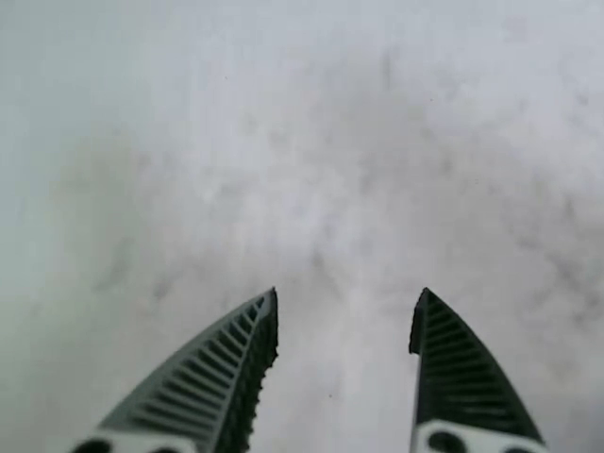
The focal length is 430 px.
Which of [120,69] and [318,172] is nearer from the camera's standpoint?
[318,172]

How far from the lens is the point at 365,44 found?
16.8 centimetres

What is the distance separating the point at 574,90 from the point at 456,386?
123 mm

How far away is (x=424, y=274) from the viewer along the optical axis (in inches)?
5.95

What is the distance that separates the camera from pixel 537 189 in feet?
0.49

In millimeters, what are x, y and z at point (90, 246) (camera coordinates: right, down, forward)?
(-80, 10, 171)

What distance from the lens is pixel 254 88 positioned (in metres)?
0.17

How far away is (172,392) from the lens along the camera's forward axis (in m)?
0.09

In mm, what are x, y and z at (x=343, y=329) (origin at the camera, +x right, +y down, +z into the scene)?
(18, 38, 151)

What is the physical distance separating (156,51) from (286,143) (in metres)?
0.07

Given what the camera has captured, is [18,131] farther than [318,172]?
Yes

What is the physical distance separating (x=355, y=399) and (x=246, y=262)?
0.06 metres

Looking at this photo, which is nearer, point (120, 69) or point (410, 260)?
point (410, 260)

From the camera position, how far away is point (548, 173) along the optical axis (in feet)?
0.49

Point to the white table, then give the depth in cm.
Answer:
(282,142), 16.7 cm

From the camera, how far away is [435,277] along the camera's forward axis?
0.494 feet

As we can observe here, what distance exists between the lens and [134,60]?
0.598ft

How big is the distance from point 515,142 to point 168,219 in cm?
13.2
